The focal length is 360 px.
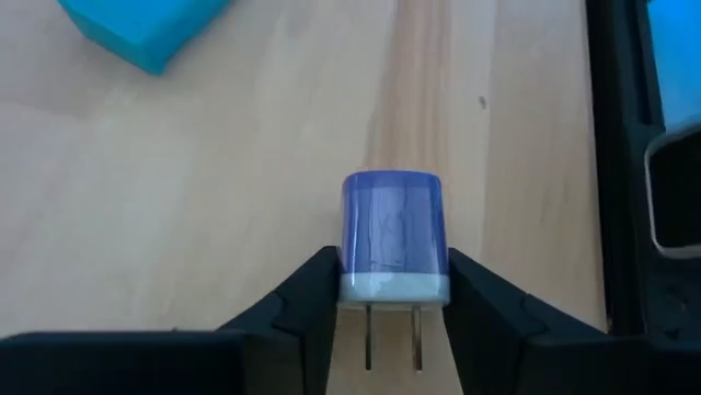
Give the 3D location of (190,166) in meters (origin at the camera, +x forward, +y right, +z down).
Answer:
(0.122, -0.056, -0.012)

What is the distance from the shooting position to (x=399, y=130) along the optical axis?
139 mm

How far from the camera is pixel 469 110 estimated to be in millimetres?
148

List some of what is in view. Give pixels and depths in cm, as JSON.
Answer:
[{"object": "small blue-violet charger plug", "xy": [391, 224], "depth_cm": 9.2}]

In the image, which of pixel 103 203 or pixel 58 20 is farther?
pixel 58 20

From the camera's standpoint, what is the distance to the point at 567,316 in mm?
65

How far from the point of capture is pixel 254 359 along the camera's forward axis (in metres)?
0.04

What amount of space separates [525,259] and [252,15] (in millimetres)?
146

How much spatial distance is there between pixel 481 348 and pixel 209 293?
0.260 feet

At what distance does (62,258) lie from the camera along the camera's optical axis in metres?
0.11

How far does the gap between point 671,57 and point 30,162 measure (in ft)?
0.89

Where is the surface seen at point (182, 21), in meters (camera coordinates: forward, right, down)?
(0.126, -0.061, -0.064)

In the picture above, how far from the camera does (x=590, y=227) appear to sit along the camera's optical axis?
0.14 metres

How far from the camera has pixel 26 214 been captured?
0.358ft

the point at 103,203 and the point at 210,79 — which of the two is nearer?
the point at 103,203

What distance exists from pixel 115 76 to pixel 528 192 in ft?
0.53

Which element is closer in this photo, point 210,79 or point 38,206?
point 38,206

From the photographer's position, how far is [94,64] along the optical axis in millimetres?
130
